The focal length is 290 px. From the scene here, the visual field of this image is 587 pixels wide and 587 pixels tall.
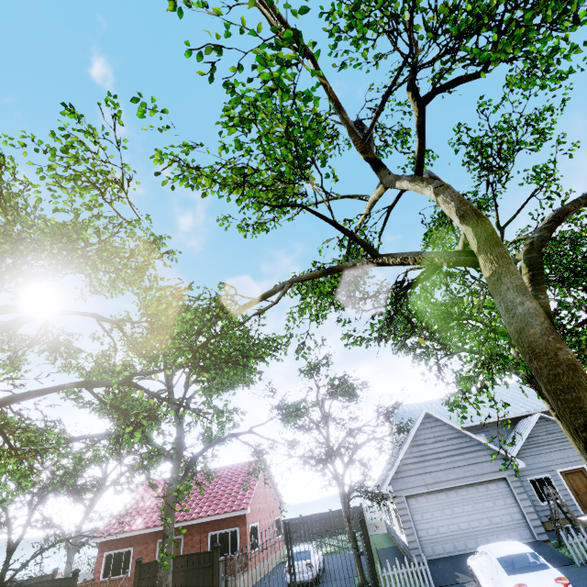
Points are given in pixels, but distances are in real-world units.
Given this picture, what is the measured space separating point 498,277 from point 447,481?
50.0 ft

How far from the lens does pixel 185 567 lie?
1327cm

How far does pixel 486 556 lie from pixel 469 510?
3.80m

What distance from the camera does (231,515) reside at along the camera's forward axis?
18219 millimetres

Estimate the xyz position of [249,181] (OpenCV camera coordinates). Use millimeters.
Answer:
(-1344, -3394, 8867)

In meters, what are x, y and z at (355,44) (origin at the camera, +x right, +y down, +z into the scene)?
(1.04, -4.19, 4.94)

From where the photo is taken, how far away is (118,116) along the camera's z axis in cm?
671

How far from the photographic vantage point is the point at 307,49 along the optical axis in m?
7.23

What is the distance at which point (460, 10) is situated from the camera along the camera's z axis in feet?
18.8

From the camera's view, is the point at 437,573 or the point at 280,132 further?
the point at 437,573

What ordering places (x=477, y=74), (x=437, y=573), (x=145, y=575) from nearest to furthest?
(x=477, y=74) → (x=437, y=573) → (x=145, y=575)

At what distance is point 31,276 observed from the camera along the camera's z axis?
24.2ft

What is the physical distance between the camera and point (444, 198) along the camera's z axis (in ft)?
17.1

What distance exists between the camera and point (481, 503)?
14133 millimetres

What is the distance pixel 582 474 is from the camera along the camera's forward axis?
17734mm

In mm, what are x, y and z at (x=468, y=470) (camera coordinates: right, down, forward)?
(8832, 8925, 14836)

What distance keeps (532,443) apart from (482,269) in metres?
21.8

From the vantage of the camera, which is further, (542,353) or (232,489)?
(232,489)

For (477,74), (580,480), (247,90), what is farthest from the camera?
(580,480)

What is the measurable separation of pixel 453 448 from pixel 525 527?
3.92 meters

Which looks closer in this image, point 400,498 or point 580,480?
point 400,498

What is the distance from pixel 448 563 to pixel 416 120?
17.1 meters

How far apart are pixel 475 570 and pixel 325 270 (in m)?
12.5
